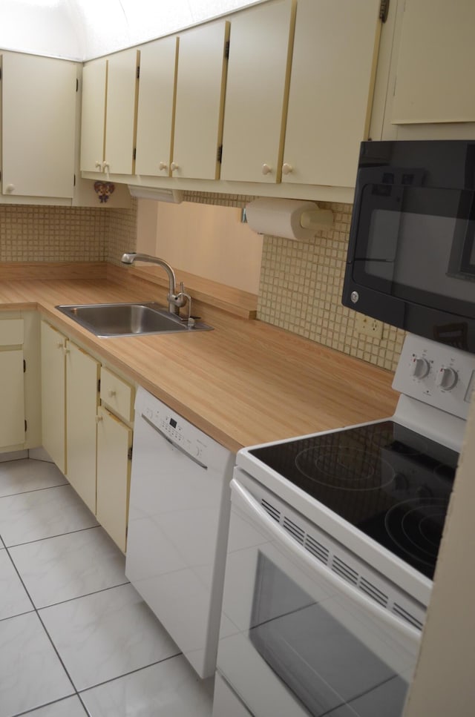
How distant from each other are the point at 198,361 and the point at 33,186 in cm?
159

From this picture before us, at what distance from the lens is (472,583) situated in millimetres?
472

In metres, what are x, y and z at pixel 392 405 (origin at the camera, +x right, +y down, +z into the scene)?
(0.47, 0.14, 1.84)

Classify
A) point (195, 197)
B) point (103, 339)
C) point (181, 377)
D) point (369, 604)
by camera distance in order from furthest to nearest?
point (195, 197) > point (103, 339) > point (181, 377) > point (369, 604)

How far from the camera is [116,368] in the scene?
2.19 metres

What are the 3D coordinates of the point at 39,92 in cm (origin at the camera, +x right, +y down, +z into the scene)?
(-98, -132, 304)

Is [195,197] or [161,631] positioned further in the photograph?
[195,197]

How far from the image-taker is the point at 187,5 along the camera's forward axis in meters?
2.38

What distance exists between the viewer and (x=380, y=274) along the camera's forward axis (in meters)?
1.45

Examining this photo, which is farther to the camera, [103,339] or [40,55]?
[40,55]

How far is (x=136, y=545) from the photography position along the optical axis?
212 cm

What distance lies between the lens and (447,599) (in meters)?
0.50

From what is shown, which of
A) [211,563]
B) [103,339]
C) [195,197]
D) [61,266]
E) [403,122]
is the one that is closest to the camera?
[403,122]

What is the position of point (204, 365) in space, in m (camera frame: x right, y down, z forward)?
(-0.12, 0.02, 2.16)

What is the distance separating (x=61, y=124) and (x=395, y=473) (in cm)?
260

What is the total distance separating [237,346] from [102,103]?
56.1 inches

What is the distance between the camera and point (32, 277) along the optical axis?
11.5ft

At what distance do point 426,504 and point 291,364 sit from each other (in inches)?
40.9

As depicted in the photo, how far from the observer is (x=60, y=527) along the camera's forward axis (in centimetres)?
265

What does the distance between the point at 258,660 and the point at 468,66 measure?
136 cm

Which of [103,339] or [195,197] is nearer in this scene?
[103,339]

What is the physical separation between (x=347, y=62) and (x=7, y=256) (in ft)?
8.10

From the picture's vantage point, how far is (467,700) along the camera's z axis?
48cm
